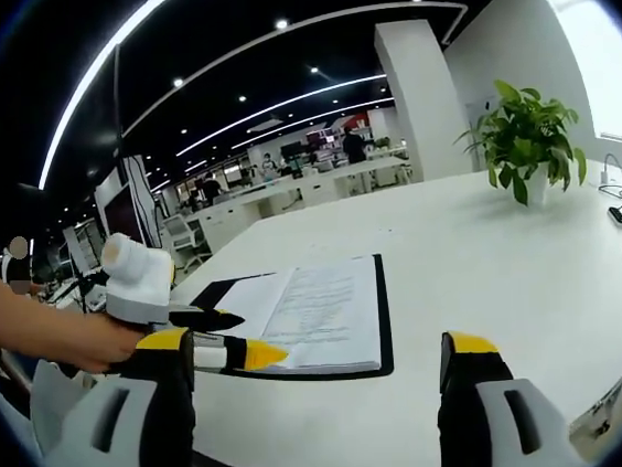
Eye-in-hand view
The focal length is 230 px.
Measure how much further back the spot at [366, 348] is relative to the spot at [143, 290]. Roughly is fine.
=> Approximately 10 centimetres.
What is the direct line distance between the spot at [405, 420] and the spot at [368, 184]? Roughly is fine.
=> 485 centimetres
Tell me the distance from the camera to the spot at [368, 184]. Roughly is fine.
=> Depth: 472 centimetres.
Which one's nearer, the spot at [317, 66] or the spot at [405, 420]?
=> The spot at [405, 420], it seems.
